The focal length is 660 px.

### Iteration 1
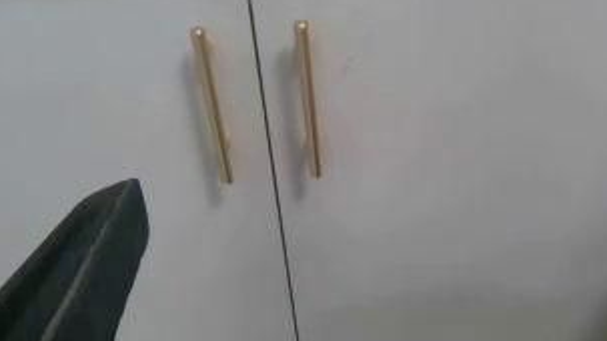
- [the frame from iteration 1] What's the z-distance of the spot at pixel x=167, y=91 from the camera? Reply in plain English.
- The spot at pixel x=167, y=91 has a depth from the camera of 57.6 cm.

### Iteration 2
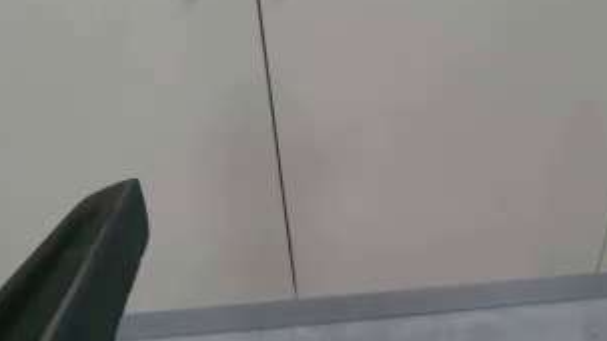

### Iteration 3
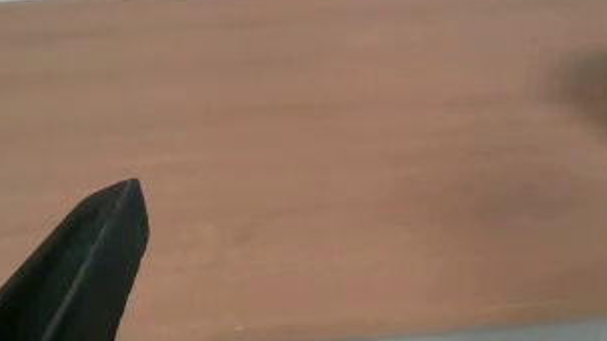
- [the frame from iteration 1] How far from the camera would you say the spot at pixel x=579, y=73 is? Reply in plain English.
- The spot at pixel x=579, y=73 appears at a camera distance of 58.3 cm.
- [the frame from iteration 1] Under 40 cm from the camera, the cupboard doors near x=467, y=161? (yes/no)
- No
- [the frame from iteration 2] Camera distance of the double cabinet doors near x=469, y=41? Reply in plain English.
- From where the picture was taken, the double cabinet doors near x=469, y=41 are about 66.0 cm away.
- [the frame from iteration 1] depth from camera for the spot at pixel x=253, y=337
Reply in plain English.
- The distance from the camera to the spot at pixel x=253, y=337 is 77.5 cm.
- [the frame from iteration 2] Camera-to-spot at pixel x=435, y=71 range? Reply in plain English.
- Relative to the camera, the spot at pixel x=435, y=71 sits at a depth of 67.8 cm.
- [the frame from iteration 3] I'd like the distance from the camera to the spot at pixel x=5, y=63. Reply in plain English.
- The distance from the camera to the spot at pixel x=5, y=63 is 72.0 cm.
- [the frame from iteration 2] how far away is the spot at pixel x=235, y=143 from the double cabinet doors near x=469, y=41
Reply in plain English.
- Measured in 3D, the distance from the double cabinet doors near x=469, y=41 to the spot at pixel x=235, y=143 is 27.0 cm.
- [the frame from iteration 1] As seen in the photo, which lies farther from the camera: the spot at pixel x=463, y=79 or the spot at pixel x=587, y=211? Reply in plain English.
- In terms of distance to the camera, between the spot at pixel x=463, y=79 and the spot at pixel x=587, y=211 the larger belongs to the spot at pixel x=587, y=211.
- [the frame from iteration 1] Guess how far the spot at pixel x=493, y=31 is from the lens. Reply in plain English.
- The spot at pixel x=493, y=31 is at a depth of 55.4 cm.
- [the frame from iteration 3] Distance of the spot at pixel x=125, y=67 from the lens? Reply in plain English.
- The spot at pixel x=125, y=67 sits 69.8 cm from the camera.
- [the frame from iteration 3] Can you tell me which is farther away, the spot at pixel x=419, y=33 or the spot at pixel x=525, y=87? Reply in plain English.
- For the spot at pixel x=419, y=33 versus the spot at pixel x=525, y=87, the deeper object is the spot at pixel x=419, y=33.
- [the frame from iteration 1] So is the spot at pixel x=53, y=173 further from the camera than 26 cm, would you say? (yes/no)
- Yes
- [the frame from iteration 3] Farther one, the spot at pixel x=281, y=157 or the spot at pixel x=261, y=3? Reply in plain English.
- Of the two, the spot at pixel x=281, y=157 and the spot at pixel x=261, y=3, the farther is the spot at pixel x=261, y=3.
